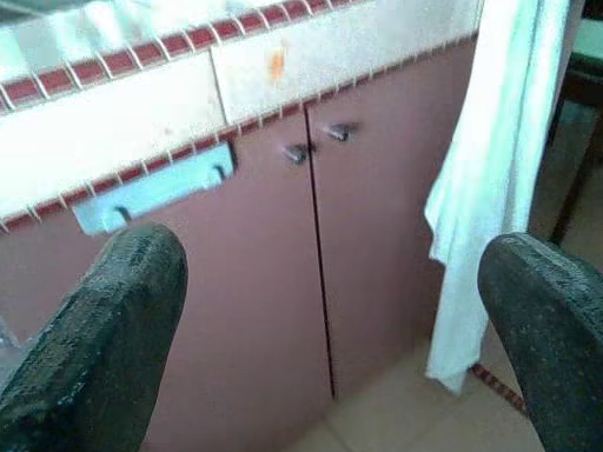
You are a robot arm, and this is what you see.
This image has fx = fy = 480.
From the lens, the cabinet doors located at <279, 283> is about 25 in away.
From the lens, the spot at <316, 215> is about 24 in away.
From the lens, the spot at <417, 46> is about 19 in away.
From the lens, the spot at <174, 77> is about 14 in away.
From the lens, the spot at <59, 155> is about 13 in away.
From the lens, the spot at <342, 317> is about 30 in away.
